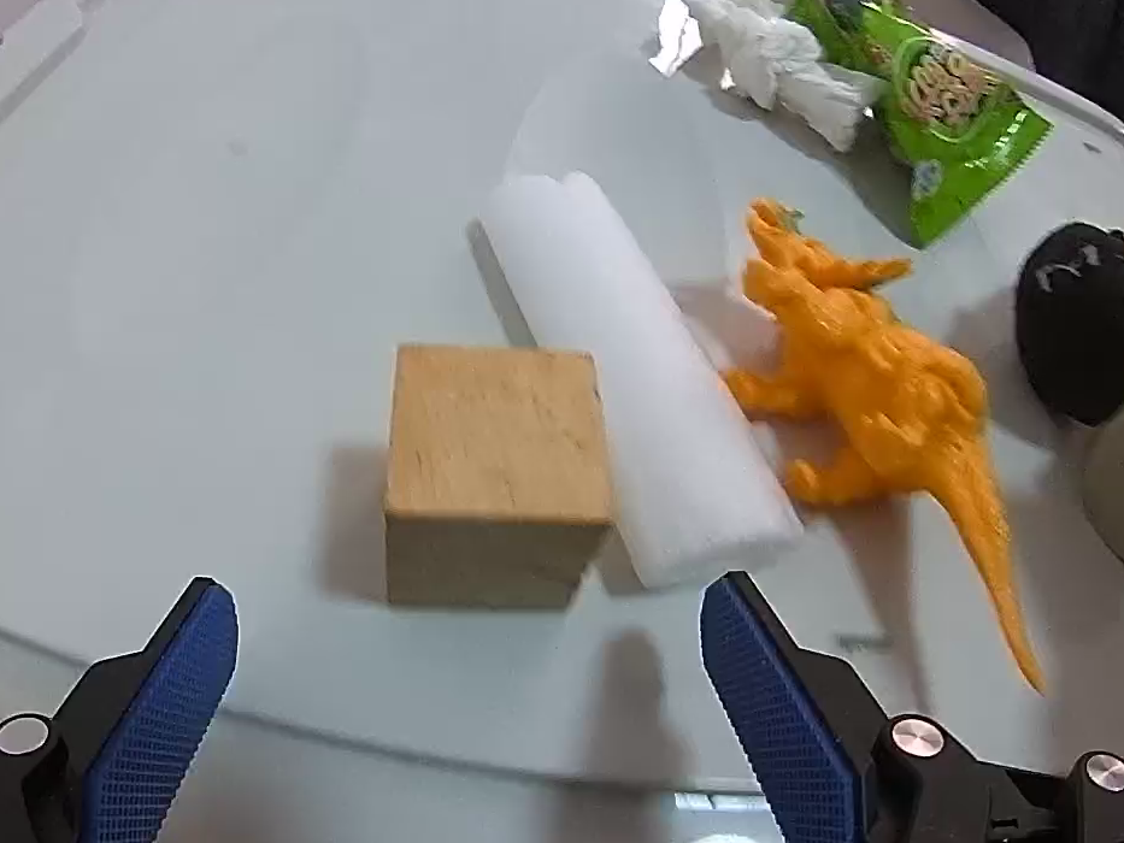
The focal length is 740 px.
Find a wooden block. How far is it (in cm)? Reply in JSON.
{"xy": [498, 448], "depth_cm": 11.7}
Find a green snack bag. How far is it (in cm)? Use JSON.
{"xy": [959, 122], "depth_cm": 20.4}
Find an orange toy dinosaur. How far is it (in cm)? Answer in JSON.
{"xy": [905, 399], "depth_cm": 13.3}
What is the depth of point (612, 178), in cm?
22.2
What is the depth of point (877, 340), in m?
0.143
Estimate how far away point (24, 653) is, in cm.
12.3
